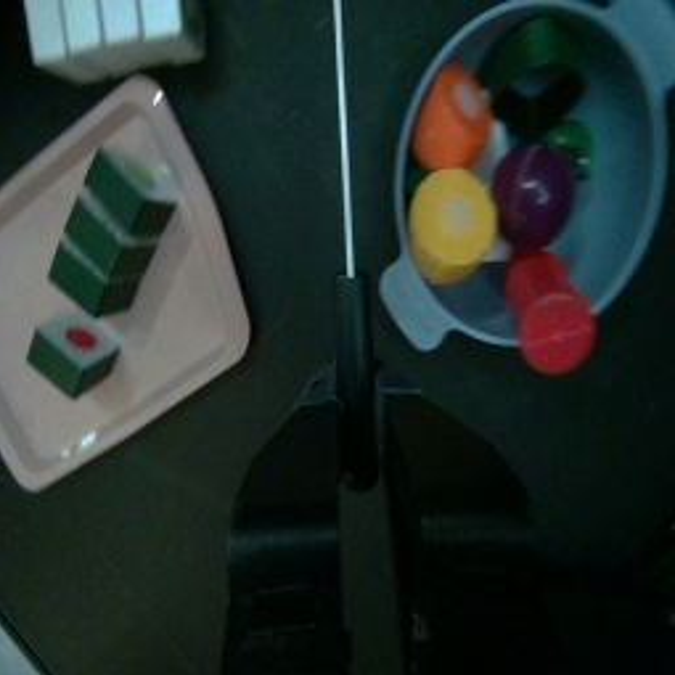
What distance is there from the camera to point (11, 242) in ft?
0.926

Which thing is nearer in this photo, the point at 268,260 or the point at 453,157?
the point at 453,157

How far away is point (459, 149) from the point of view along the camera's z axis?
183 mm

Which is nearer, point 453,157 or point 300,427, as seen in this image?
point 300,427

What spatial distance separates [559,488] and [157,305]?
0.875ft

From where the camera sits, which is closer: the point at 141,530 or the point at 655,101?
the point at 655,101

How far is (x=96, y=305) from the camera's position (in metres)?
0.240

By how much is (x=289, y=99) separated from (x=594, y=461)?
0.241 m

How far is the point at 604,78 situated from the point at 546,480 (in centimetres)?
16.6

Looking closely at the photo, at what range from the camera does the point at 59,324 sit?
261 millimetres

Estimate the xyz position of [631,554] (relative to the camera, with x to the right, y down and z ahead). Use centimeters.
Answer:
(17.7, 9.8, 24.8)

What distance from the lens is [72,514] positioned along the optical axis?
0.307m

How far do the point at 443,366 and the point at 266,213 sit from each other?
129 millimetres

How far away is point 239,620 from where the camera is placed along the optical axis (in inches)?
2.69

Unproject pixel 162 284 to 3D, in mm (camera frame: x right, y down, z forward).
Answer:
(-114, -26, 270)

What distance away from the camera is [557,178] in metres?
0.182

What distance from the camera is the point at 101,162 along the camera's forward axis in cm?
22.7

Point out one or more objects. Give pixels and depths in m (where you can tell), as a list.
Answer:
- bowl (628, 252): 0.187 m
- pink board (183, 318): 0.271 m
- cleaver (345, 160)
